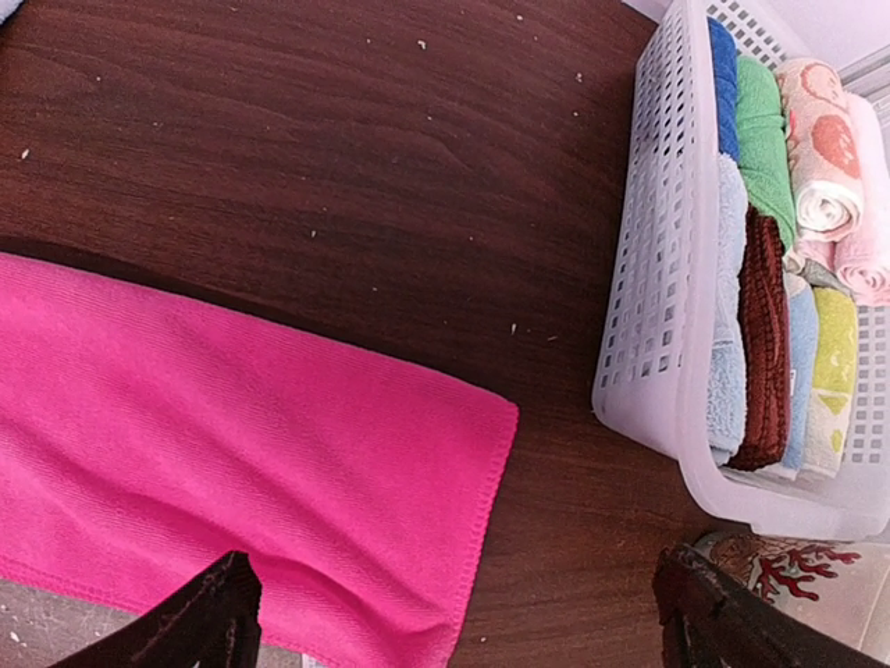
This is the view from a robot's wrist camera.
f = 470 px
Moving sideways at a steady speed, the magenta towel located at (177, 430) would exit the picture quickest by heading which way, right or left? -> left
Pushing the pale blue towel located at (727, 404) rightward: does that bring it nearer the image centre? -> no
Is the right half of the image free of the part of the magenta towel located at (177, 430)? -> yes
